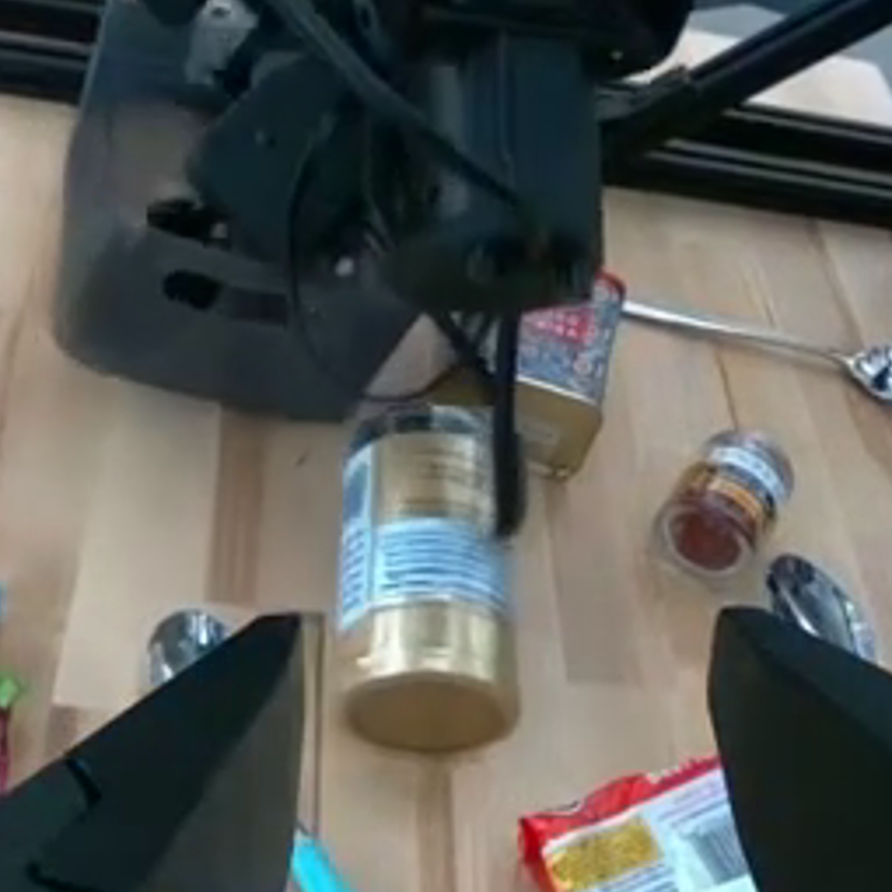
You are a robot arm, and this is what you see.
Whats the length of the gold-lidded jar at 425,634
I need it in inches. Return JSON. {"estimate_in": 4.5}
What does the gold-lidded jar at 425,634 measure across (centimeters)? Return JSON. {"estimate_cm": 5.3}
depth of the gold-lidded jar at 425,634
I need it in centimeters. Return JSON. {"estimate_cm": 34.1}
